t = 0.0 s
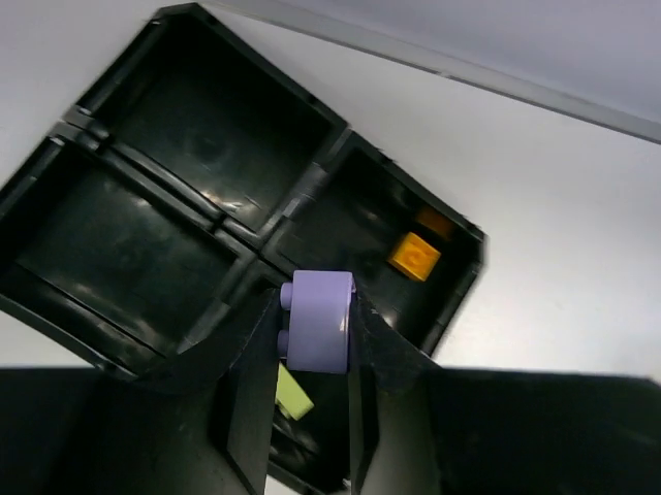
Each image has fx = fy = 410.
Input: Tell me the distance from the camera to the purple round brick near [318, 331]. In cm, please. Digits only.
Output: 12.8
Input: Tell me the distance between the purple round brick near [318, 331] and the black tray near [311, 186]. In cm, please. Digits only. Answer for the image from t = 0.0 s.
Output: 17.9
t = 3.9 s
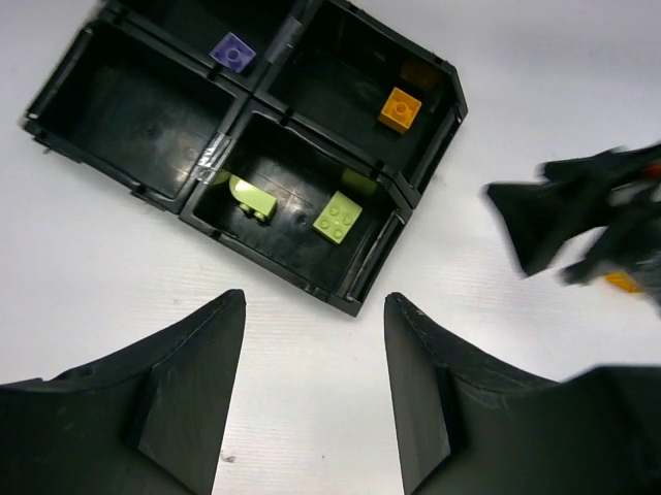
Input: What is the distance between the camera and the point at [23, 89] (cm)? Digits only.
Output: 39.4
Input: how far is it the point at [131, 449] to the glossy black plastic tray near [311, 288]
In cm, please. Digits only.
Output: 27.0
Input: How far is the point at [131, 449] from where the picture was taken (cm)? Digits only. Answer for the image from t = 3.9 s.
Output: 6.7
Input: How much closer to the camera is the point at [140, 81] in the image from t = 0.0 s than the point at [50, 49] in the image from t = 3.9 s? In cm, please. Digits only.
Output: 7.9
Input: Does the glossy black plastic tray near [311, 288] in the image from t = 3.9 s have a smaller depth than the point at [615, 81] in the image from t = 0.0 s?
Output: Yes
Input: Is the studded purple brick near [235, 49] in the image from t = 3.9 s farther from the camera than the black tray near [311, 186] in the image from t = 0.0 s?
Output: Yes
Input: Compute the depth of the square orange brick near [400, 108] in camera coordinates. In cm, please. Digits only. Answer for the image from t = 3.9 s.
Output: 41.4
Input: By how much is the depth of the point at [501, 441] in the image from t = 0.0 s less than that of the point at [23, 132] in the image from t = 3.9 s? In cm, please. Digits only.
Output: 36.1
